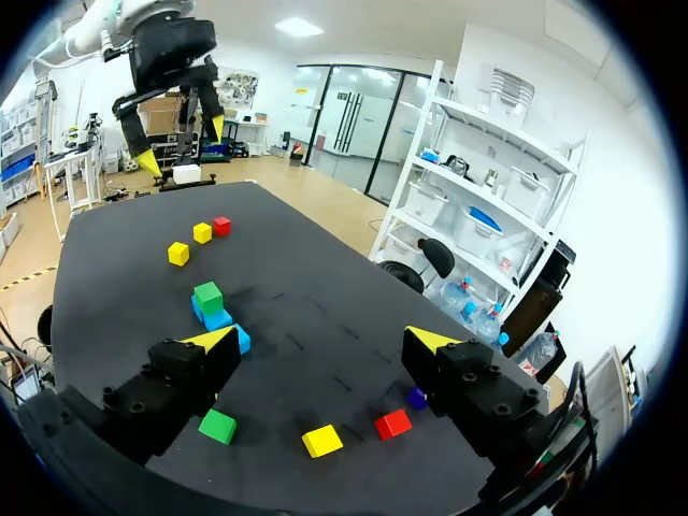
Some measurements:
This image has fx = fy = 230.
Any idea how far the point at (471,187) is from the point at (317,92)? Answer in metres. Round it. 3.58 m
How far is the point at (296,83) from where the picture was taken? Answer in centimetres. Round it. 366 cm
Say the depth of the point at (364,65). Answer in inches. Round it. 106 in
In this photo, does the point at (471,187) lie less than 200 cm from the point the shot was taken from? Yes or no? yes
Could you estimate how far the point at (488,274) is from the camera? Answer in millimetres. 1212 mm
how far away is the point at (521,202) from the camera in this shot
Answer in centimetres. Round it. 98 cm
